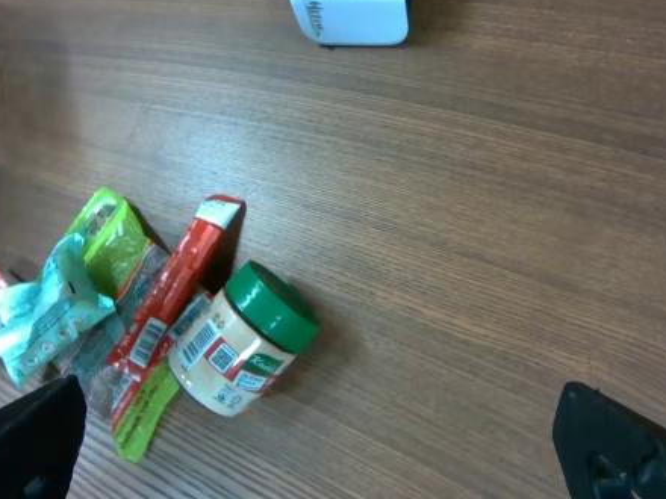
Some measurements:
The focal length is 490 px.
(1) Need to move the gripper away from the green packet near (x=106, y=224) — which way sideways should it go?
Solution: right
(2) If the gripper travels 30cm the way it's pointing, do its fingertips pass the point level with the green lid? True or false?
Solution: true
(3) Reply with right or left: which side of the green lid is the green packet on in the image?
Solution: left
(4) For the green lid to reach the green packet, which vertical direction in the image does it need to move?
Solution: up
